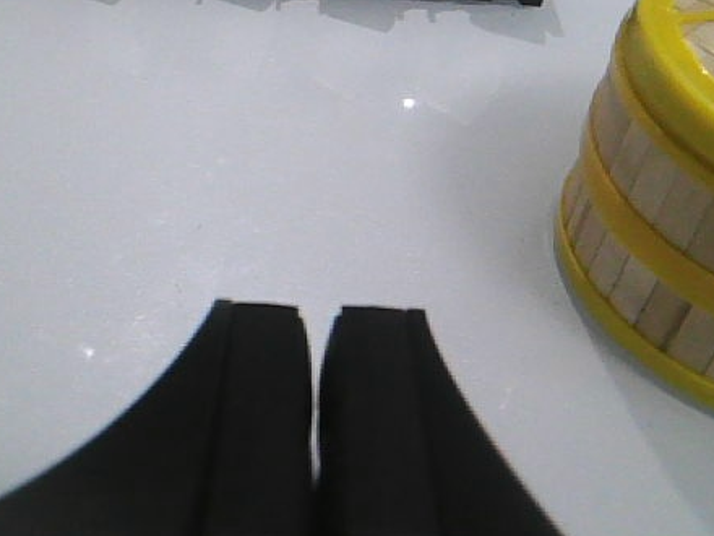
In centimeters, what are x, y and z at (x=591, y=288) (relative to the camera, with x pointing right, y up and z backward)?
(12.1, -1.0, -42.2)

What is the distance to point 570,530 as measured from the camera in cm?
35.6

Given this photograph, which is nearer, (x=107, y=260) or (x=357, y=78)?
(x=107, y=260)

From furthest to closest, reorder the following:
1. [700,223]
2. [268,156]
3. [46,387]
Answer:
[268,156]
[46,387]
[700,223]

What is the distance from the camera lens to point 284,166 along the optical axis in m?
0.491

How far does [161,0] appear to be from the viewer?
604 millimetres

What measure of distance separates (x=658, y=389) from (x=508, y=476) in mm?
350

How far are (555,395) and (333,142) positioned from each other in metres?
0.212

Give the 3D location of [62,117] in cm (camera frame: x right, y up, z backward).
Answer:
(-19.0, 9.7, -50.0)

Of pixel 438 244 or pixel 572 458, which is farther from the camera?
pixel 438 244

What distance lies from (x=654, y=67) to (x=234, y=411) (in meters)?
0.304

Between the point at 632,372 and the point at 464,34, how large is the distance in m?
0.310

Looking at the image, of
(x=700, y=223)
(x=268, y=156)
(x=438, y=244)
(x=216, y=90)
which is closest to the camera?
(x=700, y=223)

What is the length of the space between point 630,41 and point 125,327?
0.911 feet

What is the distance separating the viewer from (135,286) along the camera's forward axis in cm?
41.6

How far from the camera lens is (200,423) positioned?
86 millimetres

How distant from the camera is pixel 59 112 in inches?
19.83

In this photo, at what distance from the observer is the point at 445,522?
0.254 ft

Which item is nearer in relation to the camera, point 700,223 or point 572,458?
point 700,223

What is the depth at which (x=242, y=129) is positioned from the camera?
0.511 meters

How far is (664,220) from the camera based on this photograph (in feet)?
1.172

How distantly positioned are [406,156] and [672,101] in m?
0.201

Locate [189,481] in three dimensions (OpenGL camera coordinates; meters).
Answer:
(-0.016, -0.020, -0.076)
